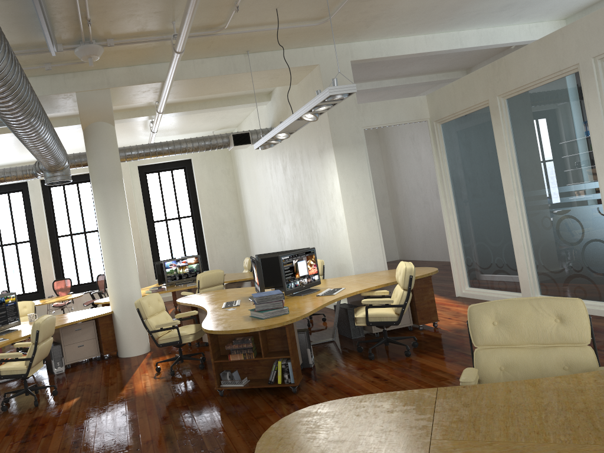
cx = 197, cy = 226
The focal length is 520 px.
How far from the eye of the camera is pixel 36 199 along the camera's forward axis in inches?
569

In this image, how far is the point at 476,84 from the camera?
7.58 metres

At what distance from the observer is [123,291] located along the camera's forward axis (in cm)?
816

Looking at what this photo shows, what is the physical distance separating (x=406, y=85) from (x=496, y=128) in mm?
4781

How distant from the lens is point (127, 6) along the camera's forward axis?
6.04 m

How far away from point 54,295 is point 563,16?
42.1ft

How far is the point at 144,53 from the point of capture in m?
7.63

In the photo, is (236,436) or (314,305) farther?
(314,305)

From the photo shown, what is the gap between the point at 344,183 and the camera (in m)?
8.49

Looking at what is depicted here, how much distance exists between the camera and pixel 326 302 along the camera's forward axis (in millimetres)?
5764

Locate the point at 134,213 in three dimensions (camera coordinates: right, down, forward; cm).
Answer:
(-177, -37, 1461)

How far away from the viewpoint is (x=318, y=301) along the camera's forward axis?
597 cm

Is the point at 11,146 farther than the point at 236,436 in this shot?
Yes

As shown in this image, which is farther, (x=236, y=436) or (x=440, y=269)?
(x=440, y=269)

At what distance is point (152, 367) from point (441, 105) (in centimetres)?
612

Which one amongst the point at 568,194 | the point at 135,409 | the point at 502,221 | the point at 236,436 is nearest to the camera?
the point at 236,436

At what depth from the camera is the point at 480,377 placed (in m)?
3.11

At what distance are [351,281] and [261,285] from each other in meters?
1.39

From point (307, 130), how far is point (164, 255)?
46.0 feet

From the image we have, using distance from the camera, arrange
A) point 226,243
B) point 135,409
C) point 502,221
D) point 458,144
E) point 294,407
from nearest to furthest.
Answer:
point 294,407
point 135,409
point 502,221
point 458,144
point 226,243

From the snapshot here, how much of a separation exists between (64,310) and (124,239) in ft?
23.0

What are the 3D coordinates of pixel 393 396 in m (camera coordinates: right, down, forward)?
(0.99, 0.85, 2.63)

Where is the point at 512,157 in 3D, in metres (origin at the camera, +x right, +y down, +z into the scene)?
(4.32, -0.94, 7.18)
